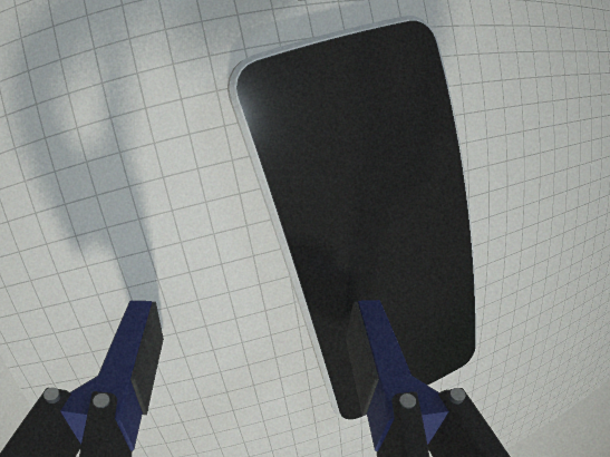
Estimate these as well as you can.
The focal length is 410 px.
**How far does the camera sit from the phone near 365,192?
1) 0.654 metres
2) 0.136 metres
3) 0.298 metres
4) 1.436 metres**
2)

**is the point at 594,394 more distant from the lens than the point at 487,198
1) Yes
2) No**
1)

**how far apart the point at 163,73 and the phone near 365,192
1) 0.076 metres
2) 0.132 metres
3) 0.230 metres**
1)

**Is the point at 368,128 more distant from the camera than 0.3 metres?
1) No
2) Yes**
1)

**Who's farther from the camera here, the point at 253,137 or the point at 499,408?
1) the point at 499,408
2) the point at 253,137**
1)

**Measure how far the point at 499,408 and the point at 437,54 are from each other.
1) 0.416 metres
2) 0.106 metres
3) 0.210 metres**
3)

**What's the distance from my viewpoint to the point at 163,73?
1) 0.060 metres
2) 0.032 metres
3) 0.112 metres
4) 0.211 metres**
3)

